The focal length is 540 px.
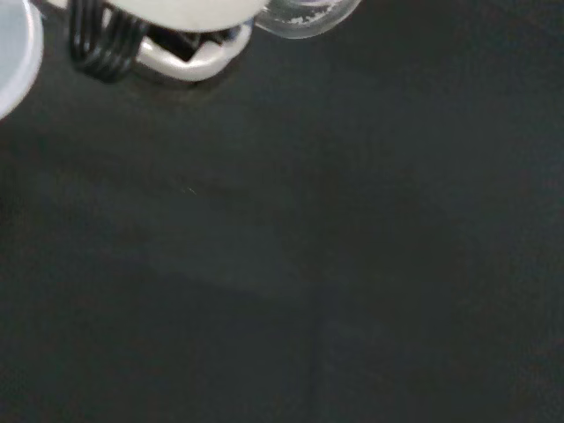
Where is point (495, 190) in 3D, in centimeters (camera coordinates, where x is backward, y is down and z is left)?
(-48.9, -1.9, -19.0)

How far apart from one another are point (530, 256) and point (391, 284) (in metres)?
0.154

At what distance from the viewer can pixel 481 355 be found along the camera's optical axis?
1.321 ft

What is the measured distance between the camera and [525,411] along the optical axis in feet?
1.301

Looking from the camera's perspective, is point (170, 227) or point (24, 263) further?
point (170, 227)

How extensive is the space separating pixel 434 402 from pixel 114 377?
0.696 ft

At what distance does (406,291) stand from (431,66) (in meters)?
0.243

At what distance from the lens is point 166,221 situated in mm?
344

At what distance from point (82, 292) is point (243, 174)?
0.447ft

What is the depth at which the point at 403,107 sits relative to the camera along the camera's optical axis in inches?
19.06

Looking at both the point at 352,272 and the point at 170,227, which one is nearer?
the point at 170,227

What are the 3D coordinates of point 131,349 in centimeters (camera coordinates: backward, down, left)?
(-30.4, 7.7, 8.6)

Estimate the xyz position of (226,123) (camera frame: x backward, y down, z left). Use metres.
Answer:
(-0.395, -0.065, 0.043)

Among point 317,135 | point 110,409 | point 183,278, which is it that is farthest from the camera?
point 317,135

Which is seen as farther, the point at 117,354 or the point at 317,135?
the point at 317,135

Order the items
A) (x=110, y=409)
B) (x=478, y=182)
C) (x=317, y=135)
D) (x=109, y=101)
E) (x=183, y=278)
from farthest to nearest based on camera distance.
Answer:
(x=478, y=182) > (x=317, y=135) > (x=109, y=101) > (x=183, y=278) > (x=110, y=409)

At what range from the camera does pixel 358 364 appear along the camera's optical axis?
35.8cm

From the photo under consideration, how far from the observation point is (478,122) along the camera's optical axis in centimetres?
52.1

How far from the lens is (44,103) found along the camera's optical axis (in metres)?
0.342

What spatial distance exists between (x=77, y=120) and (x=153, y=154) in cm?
5.1

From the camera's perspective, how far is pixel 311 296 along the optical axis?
1.197 ft

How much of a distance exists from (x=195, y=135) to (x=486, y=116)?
30.3cm

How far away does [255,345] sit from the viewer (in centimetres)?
33.4
